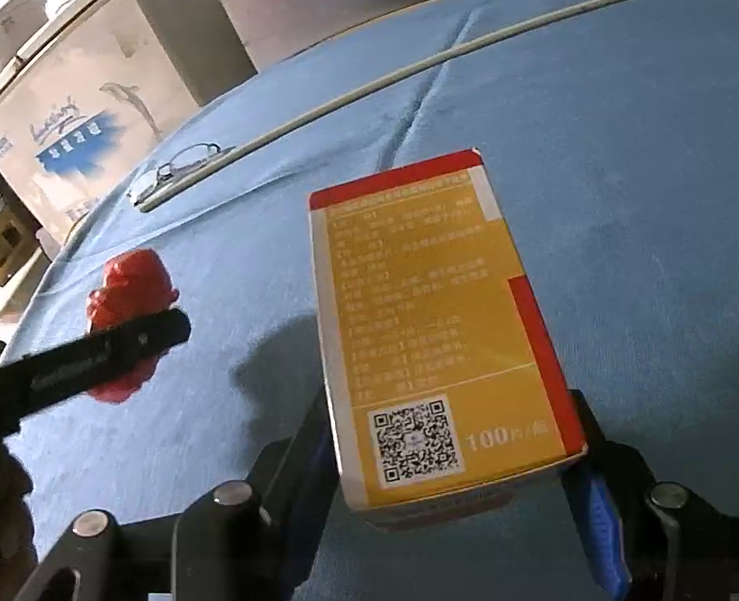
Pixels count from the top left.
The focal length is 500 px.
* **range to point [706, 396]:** 0.15 metres
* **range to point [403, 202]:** 0.12 metres
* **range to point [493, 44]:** 0.40 metres
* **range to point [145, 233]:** 0.44 metres
